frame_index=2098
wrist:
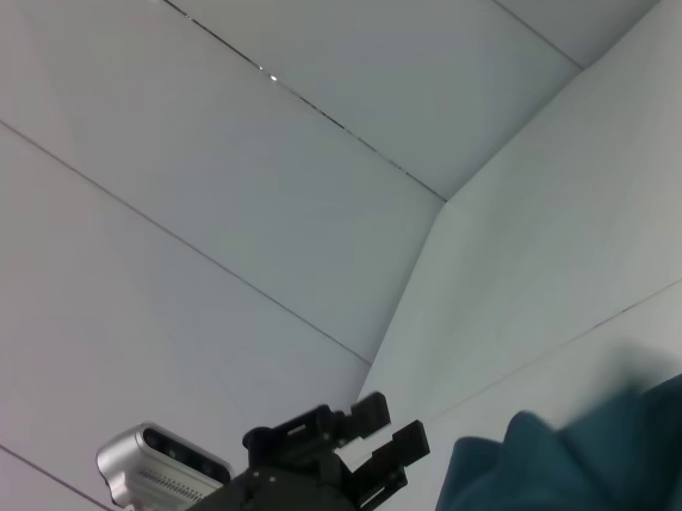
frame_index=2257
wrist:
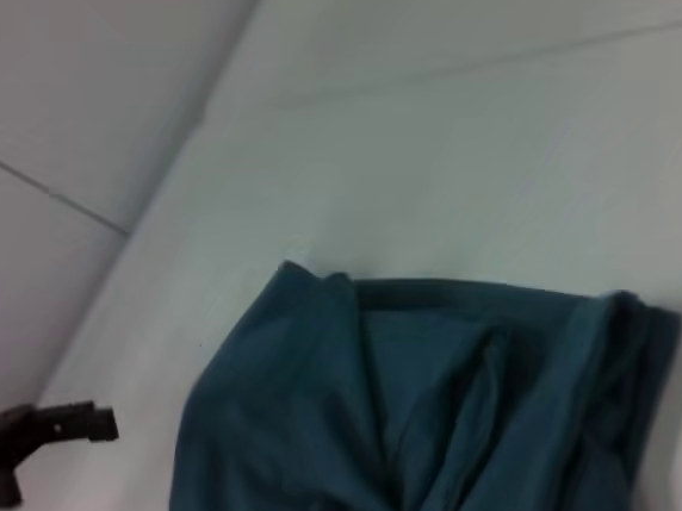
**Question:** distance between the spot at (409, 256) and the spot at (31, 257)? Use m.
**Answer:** 0.552m.

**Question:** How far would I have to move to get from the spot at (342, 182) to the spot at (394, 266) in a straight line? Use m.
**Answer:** 0.137m.

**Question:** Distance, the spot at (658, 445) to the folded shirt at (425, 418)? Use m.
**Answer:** 0.113m.

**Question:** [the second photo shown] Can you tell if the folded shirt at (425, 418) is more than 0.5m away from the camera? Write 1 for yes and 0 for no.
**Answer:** 0

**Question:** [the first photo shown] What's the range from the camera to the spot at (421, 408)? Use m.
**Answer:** 0.844m.

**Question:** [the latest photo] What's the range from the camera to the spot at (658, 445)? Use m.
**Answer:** 0.306m.

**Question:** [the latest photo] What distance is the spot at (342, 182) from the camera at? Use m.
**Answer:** 0.612m.

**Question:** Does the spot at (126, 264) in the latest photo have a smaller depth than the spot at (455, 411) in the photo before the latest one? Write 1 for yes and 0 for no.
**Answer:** 0

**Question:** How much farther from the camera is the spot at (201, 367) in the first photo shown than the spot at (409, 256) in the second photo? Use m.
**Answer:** 0.564m.

